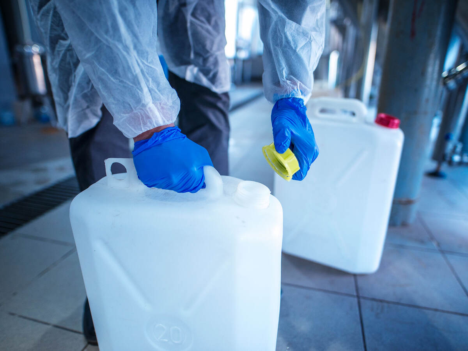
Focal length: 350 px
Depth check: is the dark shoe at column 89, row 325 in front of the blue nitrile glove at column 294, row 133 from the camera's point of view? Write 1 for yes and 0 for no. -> 0
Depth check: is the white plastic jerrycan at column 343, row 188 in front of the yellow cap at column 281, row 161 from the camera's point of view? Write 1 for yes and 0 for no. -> 0
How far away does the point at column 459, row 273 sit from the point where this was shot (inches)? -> 38.5 in.
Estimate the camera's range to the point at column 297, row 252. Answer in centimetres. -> 103.0 cm.
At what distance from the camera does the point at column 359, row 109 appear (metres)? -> 0.864 m.
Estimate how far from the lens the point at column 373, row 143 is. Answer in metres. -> 0.831 m.
